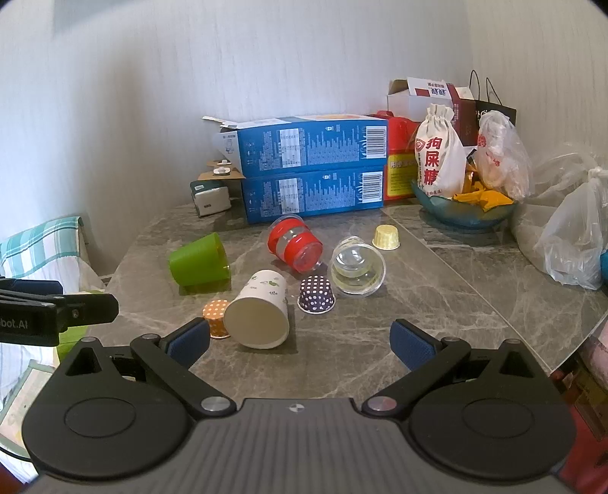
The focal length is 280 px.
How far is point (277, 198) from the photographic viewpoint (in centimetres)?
58.3

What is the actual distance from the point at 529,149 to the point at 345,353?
88.9cm

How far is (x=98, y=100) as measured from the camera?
1.887ft

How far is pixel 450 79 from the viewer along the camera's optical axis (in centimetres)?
75.8

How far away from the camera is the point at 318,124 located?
51.7 cm

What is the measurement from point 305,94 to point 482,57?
0.68 meters

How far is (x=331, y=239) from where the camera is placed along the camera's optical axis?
52.2 centimetres

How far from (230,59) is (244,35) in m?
0.08

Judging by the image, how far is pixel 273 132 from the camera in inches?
19.99

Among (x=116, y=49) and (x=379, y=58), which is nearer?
(x=116, y=49)

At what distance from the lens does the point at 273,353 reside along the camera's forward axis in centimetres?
30.0

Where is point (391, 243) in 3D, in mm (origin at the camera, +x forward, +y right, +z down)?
(465, 156, -17)

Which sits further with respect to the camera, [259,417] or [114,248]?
[114,248]

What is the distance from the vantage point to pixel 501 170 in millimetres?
416

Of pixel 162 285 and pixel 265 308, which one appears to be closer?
pixel 265 308

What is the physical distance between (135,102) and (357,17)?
0.70 metres

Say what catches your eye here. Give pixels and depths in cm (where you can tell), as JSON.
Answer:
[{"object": "white pouch", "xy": [440, 155], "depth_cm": 46.9}, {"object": "green plastic cup", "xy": [200, 263], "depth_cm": 39.5}, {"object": "red-banded clear cup", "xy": [294, 241]}]

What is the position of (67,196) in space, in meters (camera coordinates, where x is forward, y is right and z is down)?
(0.676, -0.753, -0.182)
